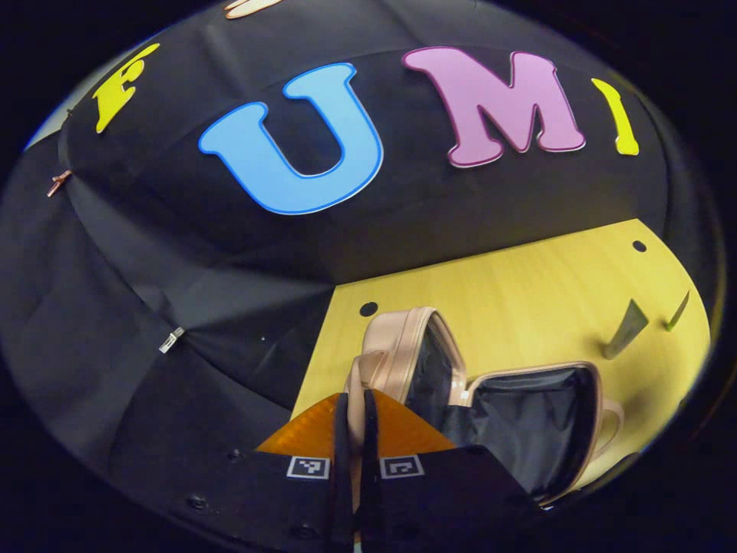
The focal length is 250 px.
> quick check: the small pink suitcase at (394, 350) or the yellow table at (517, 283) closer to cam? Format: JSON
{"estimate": "small pink suitcase"}
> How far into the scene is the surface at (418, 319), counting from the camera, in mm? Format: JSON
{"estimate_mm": 193}
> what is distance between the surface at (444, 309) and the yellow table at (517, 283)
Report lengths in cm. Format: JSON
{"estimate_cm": 20.2}
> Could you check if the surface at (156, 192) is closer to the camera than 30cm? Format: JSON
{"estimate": false}
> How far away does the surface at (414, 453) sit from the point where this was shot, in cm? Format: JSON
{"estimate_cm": 6.9}
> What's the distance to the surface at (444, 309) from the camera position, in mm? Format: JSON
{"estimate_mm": 558}
